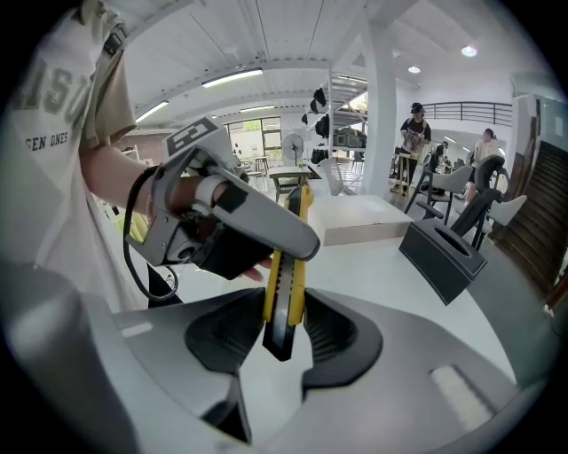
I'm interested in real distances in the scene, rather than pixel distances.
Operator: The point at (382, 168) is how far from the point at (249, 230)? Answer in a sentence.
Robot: The distance of the point at (249, 230) from the point at (382, 168) is about 175.5cm.
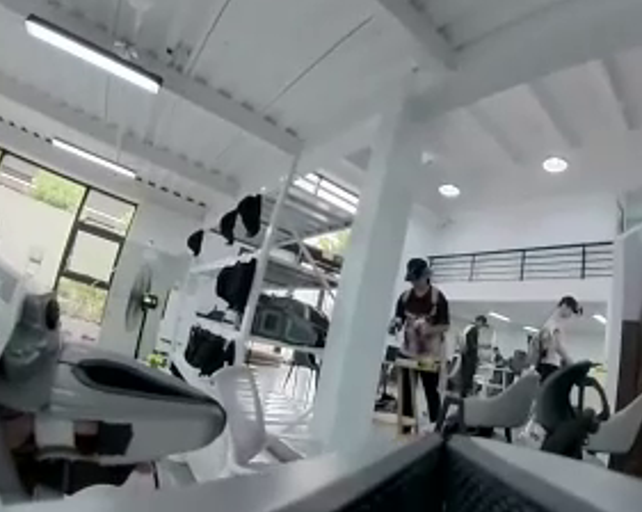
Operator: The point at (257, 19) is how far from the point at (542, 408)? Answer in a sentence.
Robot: The distance of the point at (542, 408) from the point at (257, 19) is about 262.1cm.
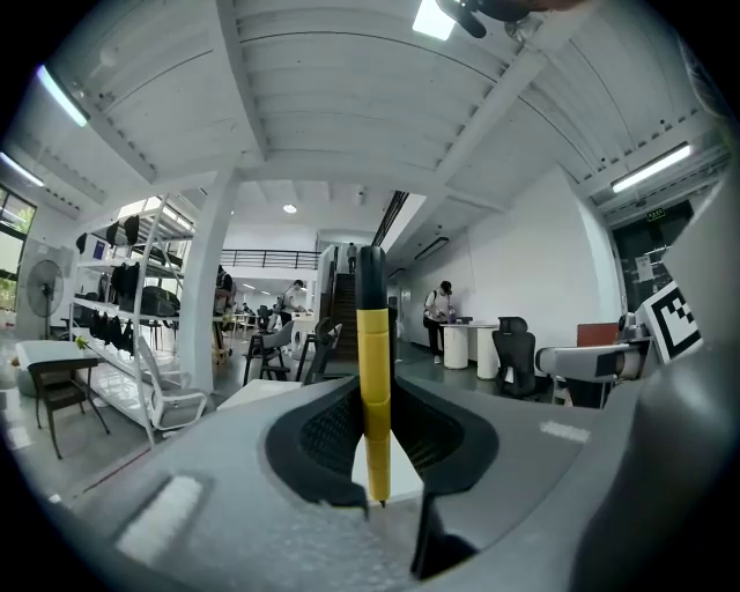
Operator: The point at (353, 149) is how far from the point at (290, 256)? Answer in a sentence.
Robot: The distance of the point at (290, 256) from the point at (353, 149) is about 427.0cm.
